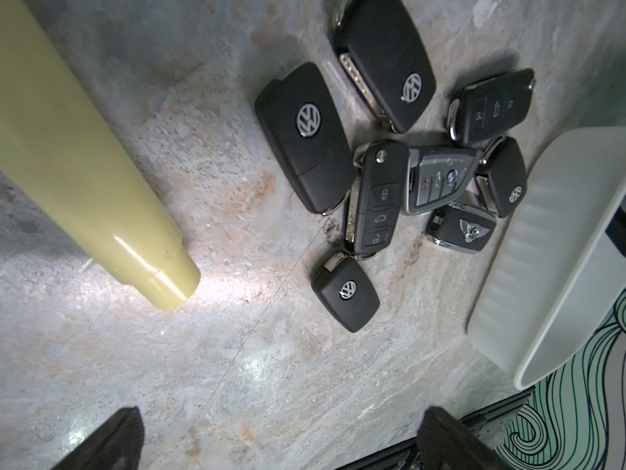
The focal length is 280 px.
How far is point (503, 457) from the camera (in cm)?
65.9
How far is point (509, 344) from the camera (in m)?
0.277
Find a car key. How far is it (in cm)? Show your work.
Pixel: (296, 110)
Endpoints: (282, 80), (338, 205)
Apparent size = sqrt((338 - 282)**2 + (205 - 80)**2) = 137 px
Actual size ~ 6.3 cm
Distance = focal length * actual size / apparent size = 280 * 6.3 / 137 = 12.9 cm
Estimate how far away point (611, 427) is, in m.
0.522
